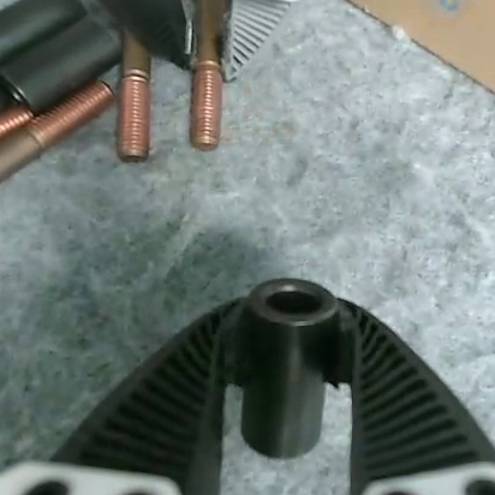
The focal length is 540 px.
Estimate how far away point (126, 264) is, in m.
0.160
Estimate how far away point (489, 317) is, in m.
0.172
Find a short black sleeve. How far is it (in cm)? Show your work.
Location: (280, 397)
Edge pixels: (290, 279), (290, 457)
Size in the image = 457 - 279 = 178 px
Physical size ≈ 3.8 cm
Depth = focal length · physical size / size in the image = 540 · 3.8 / 178 = 11.5 cm
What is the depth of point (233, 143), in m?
0.183
